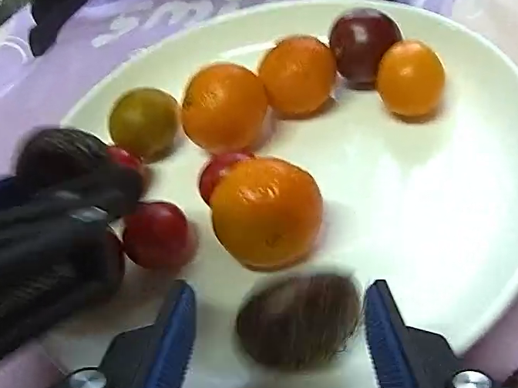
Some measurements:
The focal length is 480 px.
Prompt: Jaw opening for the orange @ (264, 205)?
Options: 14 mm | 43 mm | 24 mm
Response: 43 mm

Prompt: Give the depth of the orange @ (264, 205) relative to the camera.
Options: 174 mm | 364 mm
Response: 174 mm

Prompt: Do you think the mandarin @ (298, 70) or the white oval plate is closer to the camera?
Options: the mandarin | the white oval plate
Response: the white oval plate

